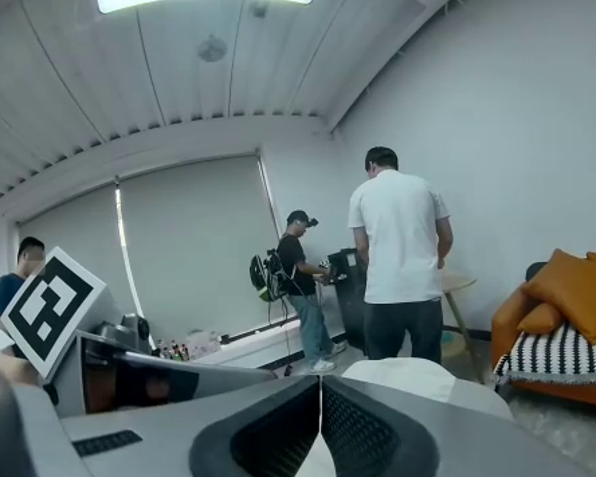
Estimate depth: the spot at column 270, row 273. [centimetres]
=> about 177.2 centimetres
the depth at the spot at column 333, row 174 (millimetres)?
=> about 2590 millimetres
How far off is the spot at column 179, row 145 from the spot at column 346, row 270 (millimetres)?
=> about 2225 millimetres
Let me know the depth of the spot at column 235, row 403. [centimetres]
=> about 6.1 centimetres
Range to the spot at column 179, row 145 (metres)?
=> about 2.088 metres
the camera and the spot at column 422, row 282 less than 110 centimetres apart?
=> yes
